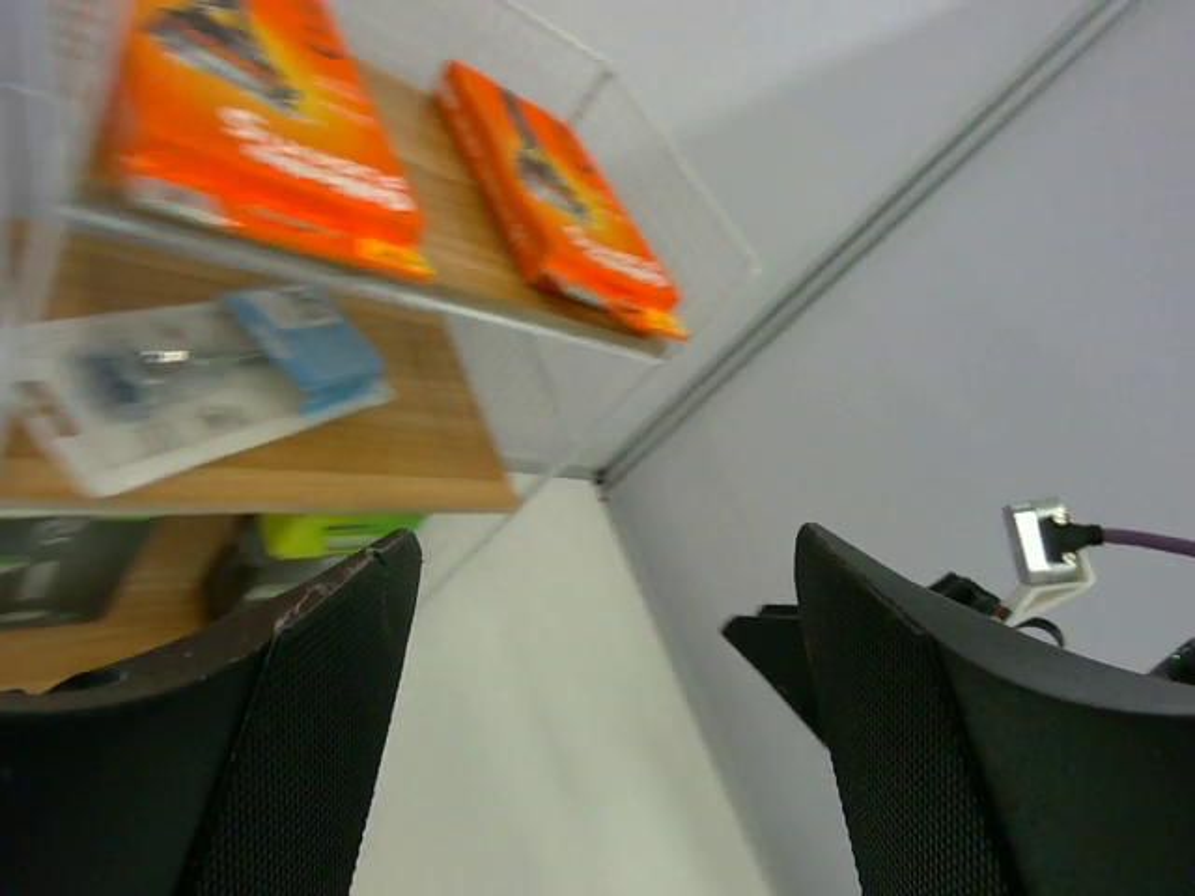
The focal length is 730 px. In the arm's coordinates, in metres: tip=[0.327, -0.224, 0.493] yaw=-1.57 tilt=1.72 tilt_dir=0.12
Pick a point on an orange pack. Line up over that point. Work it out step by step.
Orange pack: at (579, 247)
Spot straight below the gripper: below the picture
Gap right in the picture ~ 0.018 m
Gap up in the picture ~ 0.252 m
Picture right, in the arm's axes = (cos(yaw), sin(yaw)) = (cos(-1.57), sin(-1.57)) = (0.001, -1.000)
Picture up, in the arm's axes = (-sin(yaw), cos(yaw)) = (1.000, 0.001)
Move = gap right * picture right + gap up * picture up = 0.018 * (0.001, -1.000) + 0.252 * (1.000, 0.001) = (0.252, -0.018) m
New position = tip + move = (0.327, -0.224) + (0.252, -0.018) = (0.579, -0.242) m
Distance to move = sqrt(0.252**2 + (-0.018)**2) = 0.253 m
Lined up before the move (within 0.02 m)? 0.253 >= 0.02, so no
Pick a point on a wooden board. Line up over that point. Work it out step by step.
Wooden board: at (417, 452)
Spot straight below the gripper: below the picture
Gap right in the picture ~ 0.020 m
Gap up in the picture ~ 0.265 m
Picture right, in the arm's axes = (cos(yaw), sin(yaw)) = (cos(-1.57), sin(-1.57)) = (0.001, -1.000)
Picture up, in the arm's axes = (-sin(yaw), cos(yaw)) = (1.000, 0.001)
Move = gap right * picture right + gap up * picture up = 0.020 * (0.001, -1.000) + 0.265 * (1.000, 0.001) = (0.265, -0.020) m
New position = tip + move = (0.327, -0.224) + (0.265, -0.020) = (0.592, -0.244) m
Distance to move = sqrt(0.265**2 + (-0.020)**2) = 0.266 m
Lined up before the move (within 0.02 m)? 0.266 >= 0.02, so no
